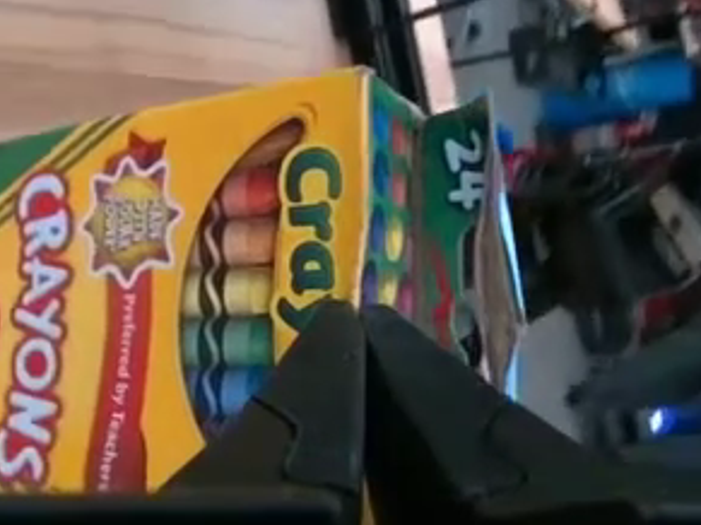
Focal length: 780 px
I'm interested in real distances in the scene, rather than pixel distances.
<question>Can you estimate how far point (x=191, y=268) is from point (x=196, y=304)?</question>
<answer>0.6 cm.</answer>
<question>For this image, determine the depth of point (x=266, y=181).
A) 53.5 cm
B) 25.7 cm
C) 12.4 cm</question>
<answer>C</answer>
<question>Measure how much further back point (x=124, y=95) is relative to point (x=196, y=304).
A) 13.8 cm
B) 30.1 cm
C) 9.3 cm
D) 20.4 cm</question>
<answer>D</answer>
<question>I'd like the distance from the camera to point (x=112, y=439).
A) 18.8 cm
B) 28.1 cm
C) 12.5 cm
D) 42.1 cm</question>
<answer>C</answer>
